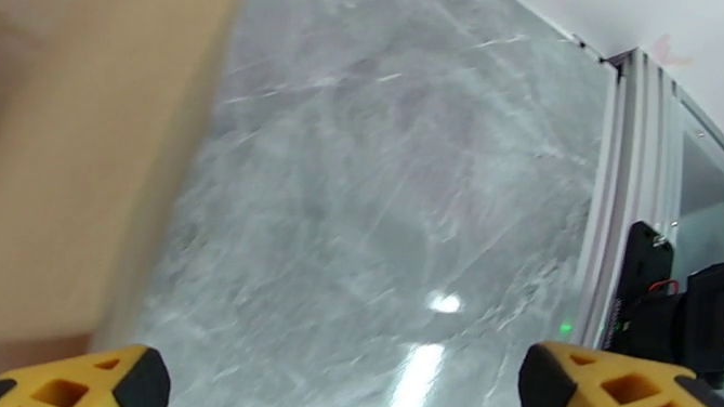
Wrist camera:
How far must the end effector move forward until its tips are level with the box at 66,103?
1.1 in
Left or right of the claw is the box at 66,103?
left
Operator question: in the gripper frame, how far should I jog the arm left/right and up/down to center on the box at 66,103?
left 2.7 in, up 2.0 in
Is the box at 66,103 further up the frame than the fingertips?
yes
